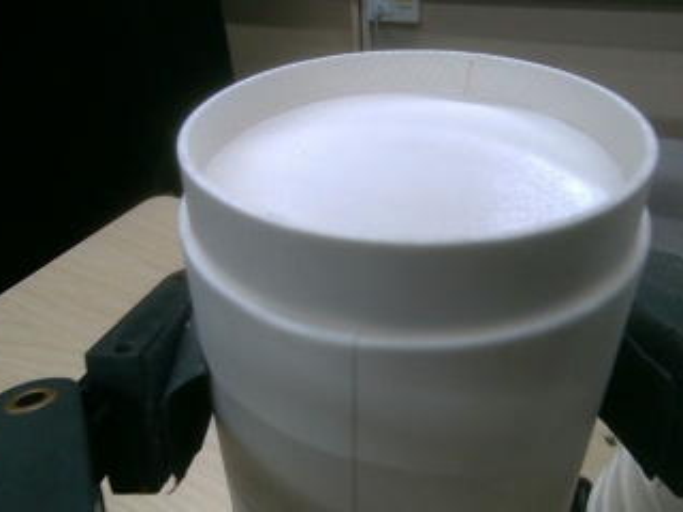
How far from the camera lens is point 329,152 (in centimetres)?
7.4

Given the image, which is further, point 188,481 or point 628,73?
point 628,73

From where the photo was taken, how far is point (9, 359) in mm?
392

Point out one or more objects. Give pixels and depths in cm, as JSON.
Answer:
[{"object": "topmost white cup", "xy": [413, 321], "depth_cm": 4.8}]

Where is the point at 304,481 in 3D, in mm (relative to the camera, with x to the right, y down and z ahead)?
(-5, 31, 64)

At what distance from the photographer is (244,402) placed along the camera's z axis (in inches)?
2.48

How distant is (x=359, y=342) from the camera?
4.9 cm

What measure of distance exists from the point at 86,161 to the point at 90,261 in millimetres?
422

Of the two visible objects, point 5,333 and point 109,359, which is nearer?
point 109,359

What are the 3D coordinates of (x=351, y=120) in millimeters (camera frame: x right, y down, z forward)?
(2, -24, 82)

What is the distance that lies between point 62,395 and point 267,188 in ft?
0.129

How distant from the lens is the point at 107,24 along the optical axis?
81.0cm

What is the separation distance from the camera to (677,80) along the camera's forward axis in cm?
123.7

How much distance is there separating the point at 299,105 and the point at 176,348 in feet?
0.158

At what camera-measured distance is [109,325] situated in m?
0.415

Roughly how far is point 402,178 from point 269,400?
0.118ft

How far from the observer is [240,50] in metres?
1.760

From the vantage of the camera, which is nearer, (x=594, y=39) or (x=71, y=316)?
(x=71, y=316)
